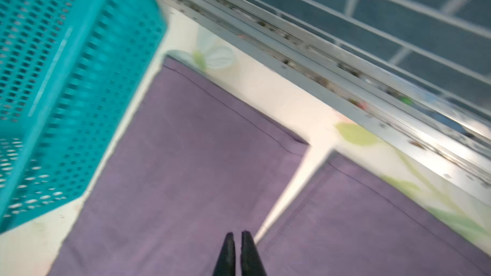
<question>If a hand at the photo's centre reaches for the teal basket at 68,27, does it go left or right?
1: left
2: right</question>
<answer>1</answer>
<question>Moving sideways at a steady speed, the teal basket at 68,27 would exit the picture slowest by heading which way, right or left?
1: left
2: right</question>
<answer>2</answer>
